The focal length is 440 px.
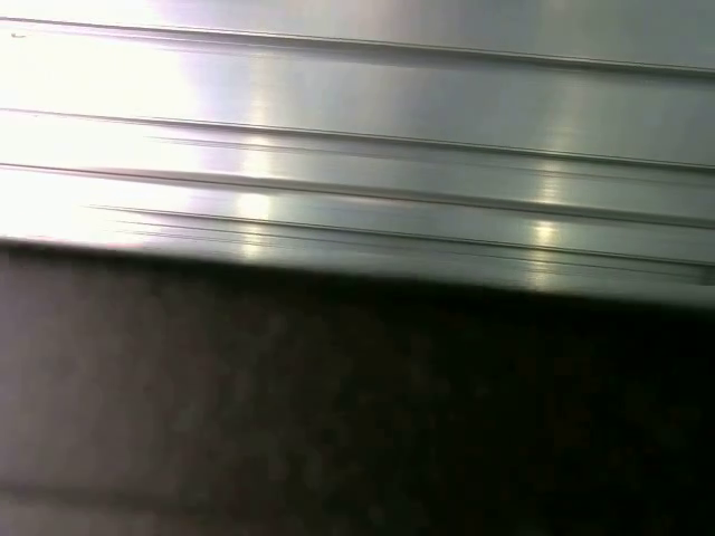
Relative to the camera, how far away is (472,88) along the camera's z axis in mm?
179

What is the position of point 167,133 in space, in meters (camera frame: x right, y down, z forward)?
(-0.081, -0.060, 0.187)

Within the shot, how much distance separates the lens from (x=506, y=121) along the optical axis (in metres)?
0.18

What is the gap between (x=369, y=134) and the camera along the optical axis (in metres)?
0.18

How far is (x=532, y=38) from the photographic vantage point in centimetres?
17.6

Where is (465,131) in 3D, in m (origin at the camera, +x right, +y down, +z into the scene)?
(0.044, -0.058, 0.179)

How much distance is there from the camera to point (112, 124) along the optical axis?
0.19 meters

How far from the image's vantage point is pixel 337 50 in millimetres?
181

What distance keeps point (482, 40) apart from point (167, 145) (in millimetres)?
138

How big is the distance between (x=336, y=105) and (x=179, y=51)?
0.07 metres

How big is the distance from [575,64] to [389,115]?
77mm

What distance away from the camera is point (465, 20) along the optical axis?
178mm

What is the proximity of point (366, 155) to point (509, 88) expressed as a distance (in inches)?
2.51

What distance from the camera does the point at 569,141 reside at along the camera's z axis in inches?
6.96

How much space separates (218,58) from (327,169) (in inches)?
2.60

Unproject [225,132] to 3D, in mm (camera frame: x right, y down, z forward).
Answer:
(-56, -60, 186)

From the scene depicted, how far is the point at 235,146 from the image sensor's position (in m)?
0.19

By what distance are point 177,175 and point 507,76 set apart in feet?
0.47
